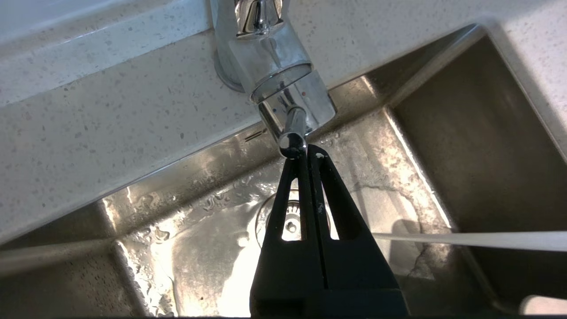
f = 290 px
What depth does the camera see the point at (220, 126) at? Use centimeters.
about 24.1 cm

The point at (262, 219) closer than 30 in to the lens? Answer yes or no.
yes

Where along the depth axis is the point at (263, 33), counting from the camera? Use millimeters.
about 162 mm

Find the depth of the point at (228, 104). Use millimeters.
about 244 mm

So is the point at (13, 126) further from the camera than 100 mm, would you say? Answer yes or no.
yes

